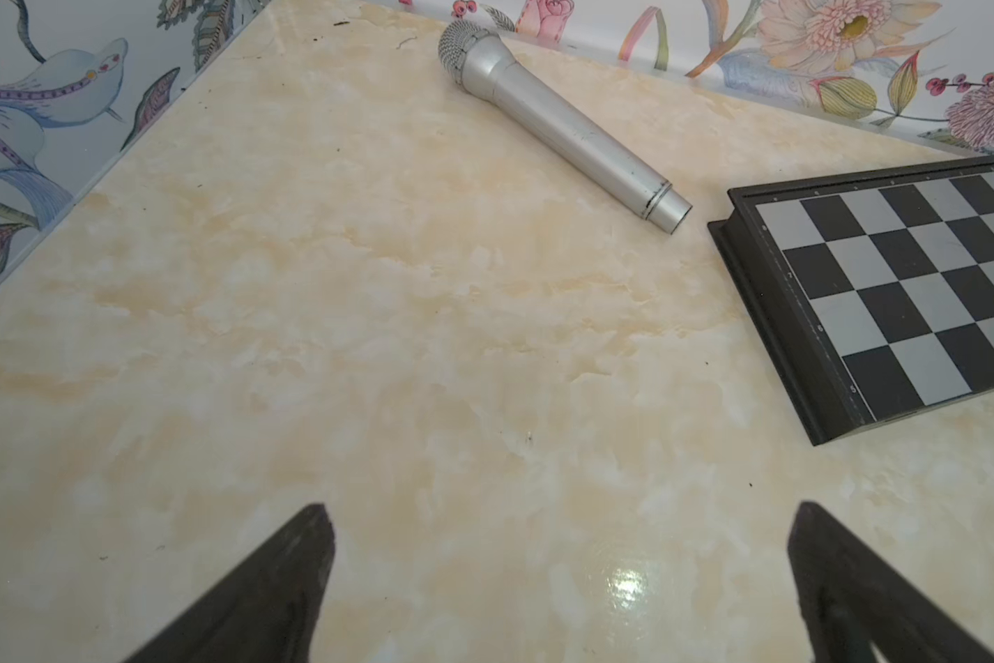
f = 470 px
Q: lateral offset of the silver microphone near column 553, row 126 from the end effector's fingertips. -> Left 0.007 metres.
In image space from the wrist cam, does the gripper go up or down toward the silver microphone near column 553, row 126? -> Up.
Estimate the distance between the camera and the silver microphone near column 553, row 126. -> 0.335 metres.
